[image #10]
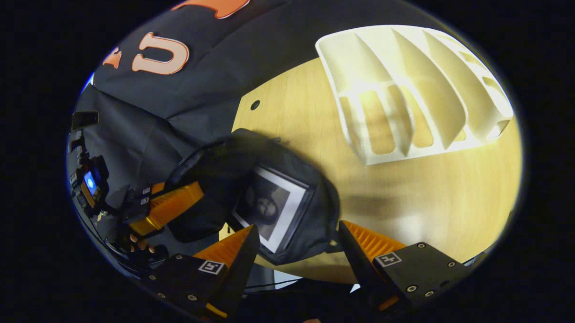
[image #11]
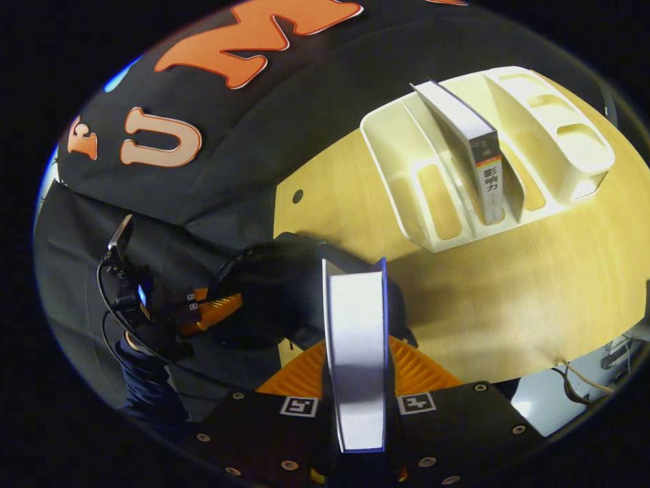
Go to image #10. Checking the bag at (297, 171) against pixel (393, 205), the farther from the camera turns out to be the bag at (297, 171).
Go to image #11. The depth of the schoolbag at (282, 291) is thirty-five centimetres.
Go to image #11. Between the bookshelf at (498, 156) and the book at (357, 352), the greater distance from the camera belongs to the bookshelf.
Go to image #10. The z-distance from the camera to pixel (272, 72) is fifty-five centimetres.
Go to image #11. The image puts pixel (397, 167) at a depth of thirty-seven centimetres.
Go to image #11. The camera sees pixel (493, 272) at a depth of twenty-seven centimetres.
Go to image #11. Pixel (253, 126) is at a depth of fifty-two centimetres.
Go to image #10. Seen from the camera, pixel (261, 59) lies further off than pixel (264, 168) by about ten centimetres.
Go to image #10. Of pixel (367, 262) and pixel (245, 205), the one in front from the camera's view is pixel (367, 262).
